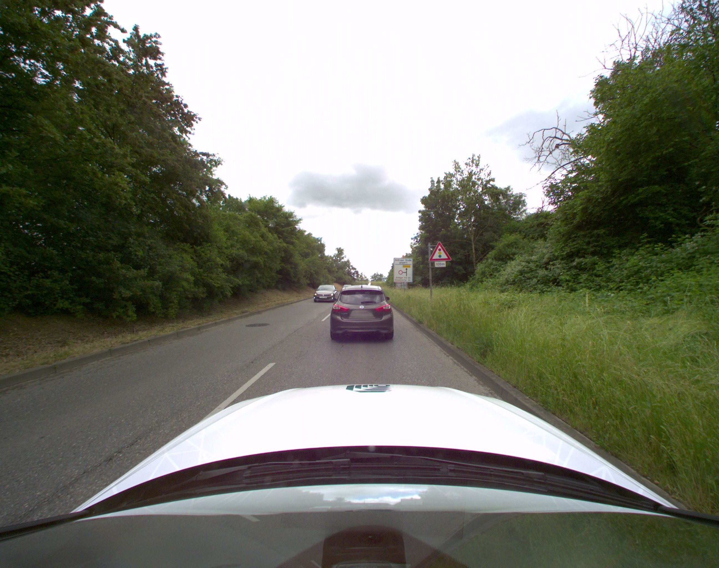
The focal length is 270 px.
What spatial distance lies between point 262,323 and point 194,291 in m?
2.80

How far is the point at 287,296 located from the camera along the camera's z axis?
83.5 ft

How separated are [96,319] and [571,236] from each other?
19.0 meters

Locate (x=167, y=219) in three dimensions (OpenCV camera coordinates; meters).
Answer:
(-8.40, -2.63, 11.49)

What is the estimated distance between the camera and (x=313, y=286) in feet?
140

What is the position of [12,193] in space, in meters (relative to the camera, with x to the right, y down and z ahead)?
(-6.25, -1.56, 4.77)

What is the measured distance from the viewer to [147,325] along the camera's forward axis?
8.77 meters

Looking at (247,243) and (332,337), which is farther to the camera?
(247,243)

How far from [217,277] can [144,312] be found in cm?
298

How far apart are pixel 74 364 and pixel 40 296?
124 inches

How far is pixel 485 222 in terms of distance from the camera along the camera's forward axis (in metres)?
29.7

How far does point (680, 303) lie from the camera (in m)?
4.68

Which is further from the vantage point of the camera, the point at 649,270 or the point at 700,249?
the point at 649,270

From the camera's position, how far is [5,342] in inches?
217

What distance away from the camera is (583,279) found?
1151cm

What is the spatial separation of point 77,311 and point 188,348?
3.71 metres

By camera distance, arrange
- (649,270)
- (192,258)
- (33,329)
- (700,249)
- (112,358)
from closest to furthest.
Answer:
(112,358), (33,329), (700,249), (649,270), (192,258)

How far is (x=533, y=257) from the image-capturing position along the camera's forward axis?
46.4 feet

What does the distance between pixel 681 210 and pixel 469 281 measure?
16.7 m

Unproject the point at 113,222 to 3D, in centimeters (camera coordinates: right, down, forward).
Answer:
(-804, -189, 860)

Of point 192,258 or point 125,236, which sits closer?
point 125,236

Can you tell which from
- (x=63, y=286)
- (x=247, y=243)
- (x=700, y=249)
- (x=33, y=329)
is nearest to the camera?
(x=33, y=329)

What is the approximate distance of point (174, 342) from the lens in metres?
7.16
